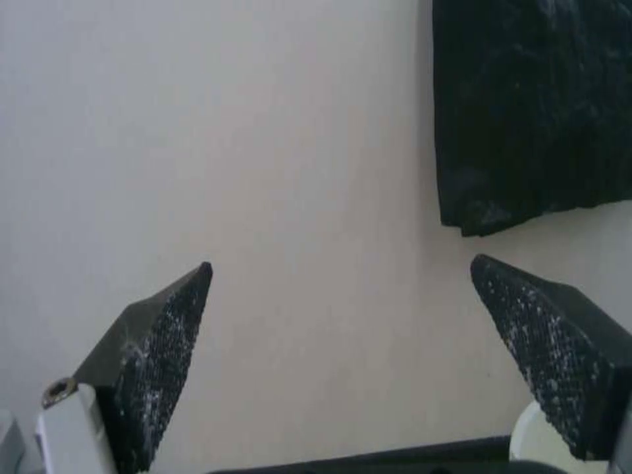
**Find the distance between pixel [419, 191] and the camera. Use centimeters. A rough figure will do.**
Estimated at 50 centimeters.

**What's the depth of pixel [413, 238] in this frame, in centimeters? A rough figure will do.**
It's about 53 centimeters away.

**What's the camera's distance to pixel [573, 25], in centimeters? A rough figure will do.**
Roughly 38 centimeters from the viewpoint.

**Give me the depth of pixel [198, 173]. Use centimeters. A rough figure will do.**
51 centimeters from the camera.

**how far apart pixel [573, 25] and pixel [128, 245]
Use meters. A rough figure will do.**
~0.68 meters

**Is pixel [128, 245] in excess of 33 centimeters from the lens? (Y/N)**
Y.

